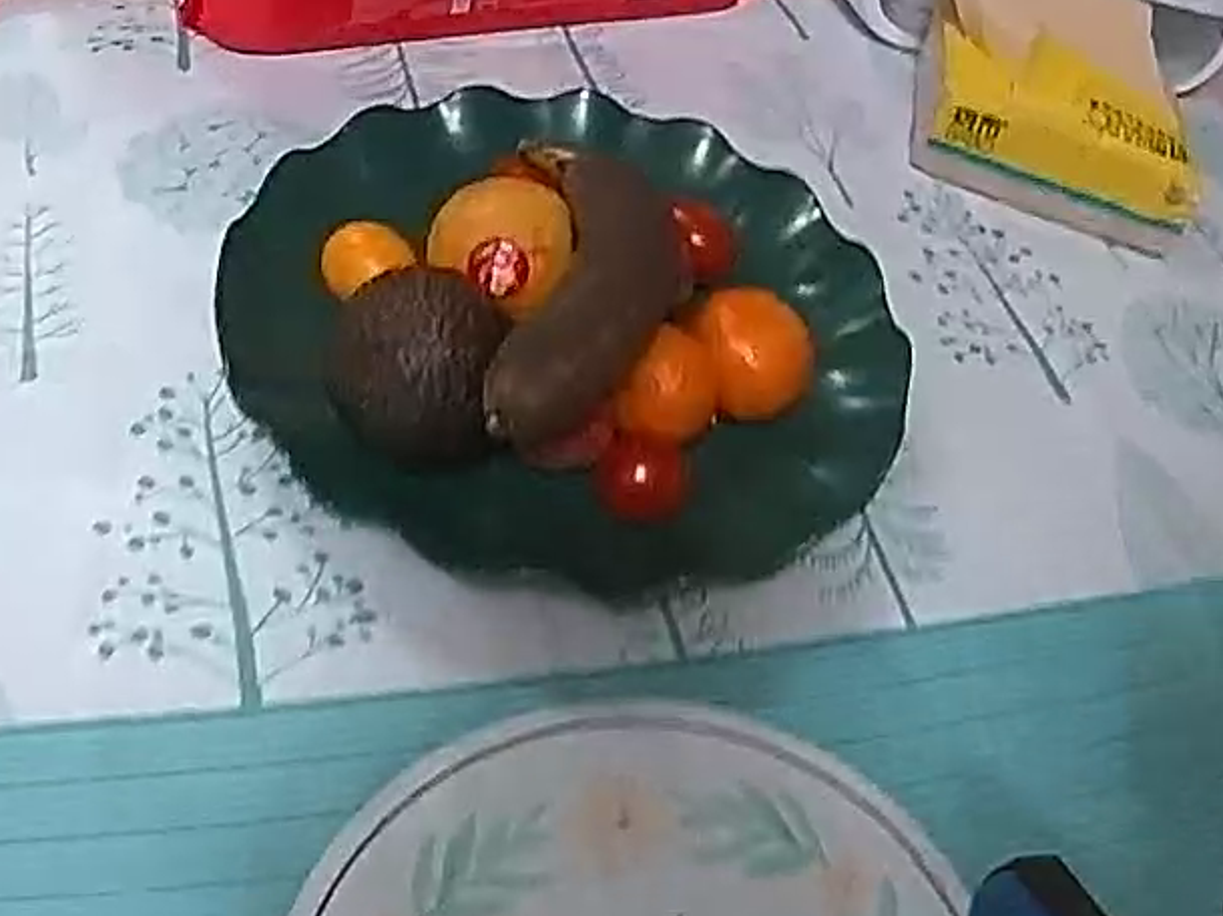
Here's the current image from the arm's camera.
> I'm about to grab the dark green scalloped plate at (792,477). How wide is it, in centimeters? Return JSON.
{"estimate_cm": 23.8}
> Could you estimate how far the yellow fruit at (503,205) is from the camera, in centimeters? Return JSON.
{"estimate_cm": 39.5}
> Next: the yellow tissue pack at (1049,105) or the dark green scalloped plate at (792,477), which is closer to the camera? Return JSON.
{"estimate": "dark green scalloped plate"}
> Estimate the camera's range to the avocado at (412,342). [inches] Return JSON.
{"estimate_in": 13.9}
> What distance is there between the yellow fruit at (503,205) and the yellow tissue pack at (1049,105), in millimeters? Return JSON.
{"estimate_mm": 273}
